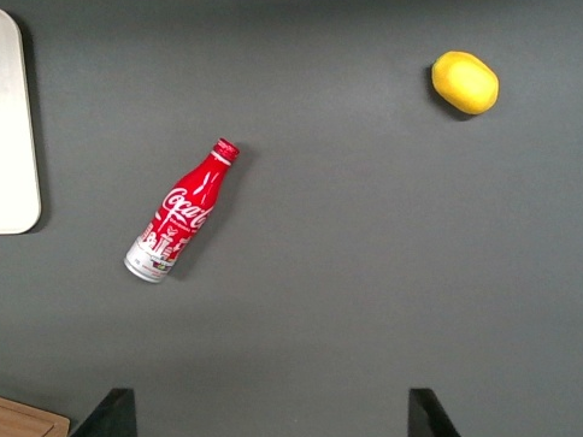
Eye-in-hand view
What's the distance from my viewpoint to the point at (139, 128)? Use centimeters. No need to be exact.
57
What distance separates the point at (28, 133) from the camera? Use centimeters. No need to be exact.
57
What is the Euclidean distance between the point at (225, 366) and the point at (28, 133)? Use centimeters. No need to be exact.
38
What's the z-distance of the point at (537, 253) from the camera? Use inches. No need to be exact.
23
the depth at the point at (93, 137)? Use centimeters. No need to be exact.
57
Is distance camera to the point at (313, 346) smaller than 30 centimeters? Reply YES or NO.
NO.
